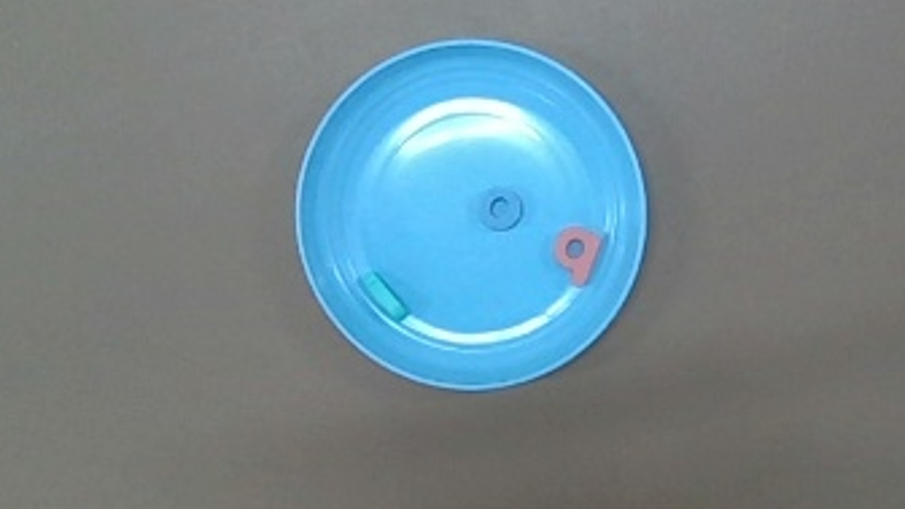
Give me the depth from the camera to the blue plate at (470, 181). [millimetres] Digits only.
602
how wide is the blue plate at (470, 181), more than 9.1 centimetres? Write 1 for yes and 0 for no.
1
